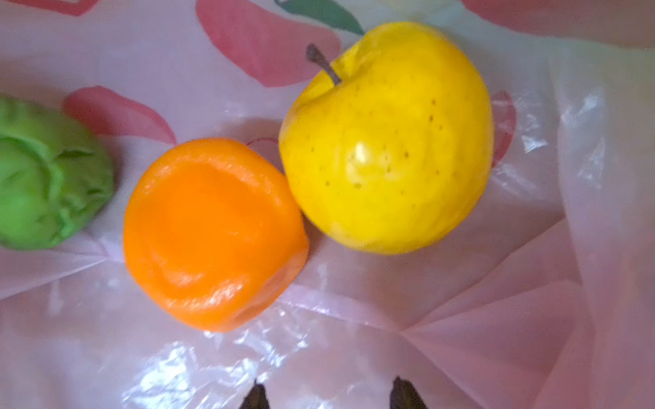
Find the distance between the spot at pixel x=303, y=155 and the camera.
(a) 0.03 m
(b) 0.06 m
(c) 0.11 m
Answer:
(c) 0.11 m
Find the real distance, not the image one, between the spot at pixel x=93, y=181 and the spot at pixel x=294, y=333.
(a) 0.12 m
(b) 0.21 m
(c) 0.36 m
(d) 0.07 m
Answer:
(a) 0.12 m
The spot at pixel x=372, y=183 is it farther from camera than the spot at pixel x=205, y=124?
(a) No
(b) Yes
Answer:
(a) No
